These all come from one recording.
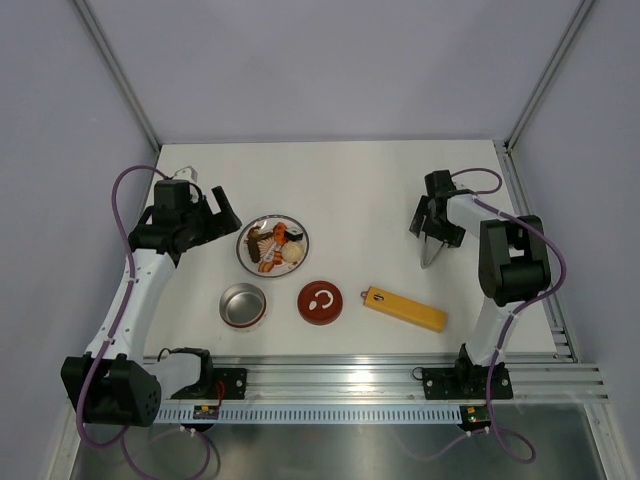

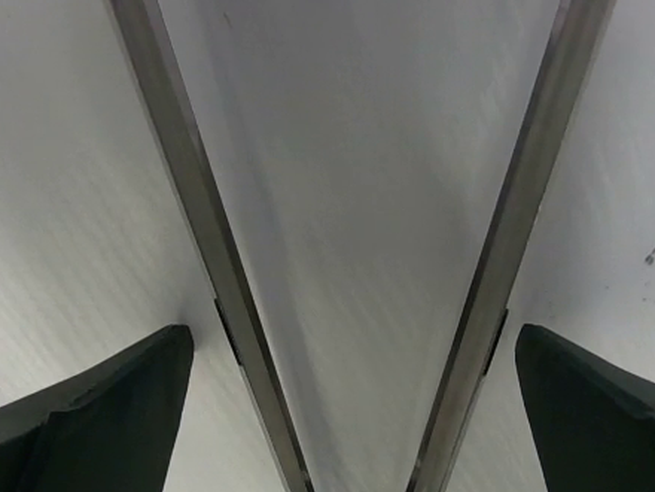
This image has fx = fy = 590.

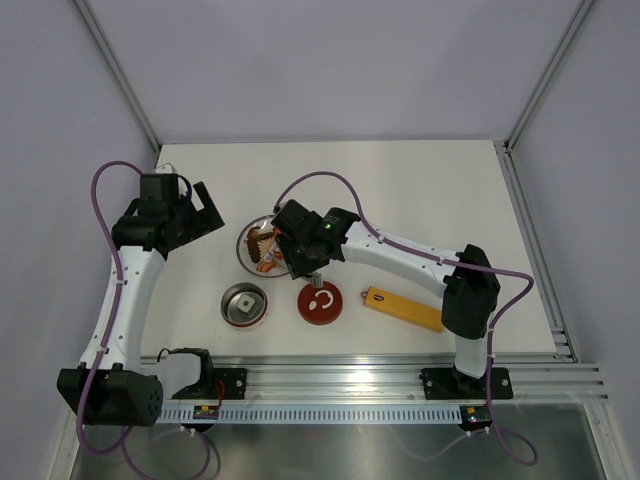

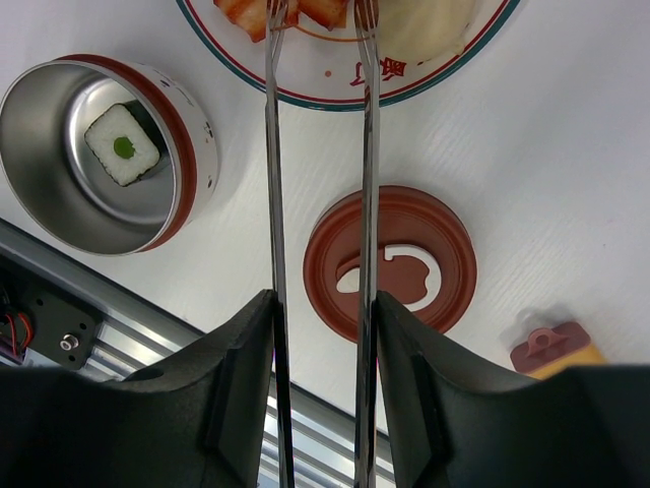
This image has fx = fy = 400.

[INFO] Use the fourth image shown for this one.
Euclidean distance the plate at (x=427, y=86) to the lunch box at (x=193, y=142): 133 millimeters.
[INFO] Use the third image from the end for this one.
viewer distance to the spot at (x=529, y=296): 146 millimeters.
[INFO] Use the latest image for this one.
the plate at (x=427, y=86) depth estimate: 212 millimeters.
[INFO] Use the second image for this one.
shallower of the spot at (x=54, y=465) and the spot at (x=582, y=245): The spot at (x=54, y=465).
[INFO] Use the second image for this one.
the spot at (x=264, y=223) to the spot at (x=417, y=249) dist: 37 millimeters.
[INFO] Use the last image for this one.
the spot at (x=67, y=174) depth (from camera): 269 millimeters.
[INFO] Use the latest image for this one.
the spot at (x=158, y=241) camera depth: 240 millimeters.
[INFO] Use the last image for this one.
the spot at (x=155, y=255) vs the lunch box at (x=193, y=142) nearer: The lunch box at (x=193, y=142).
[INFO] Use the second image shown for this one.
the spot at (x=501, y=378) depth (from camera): 156 millimeters.
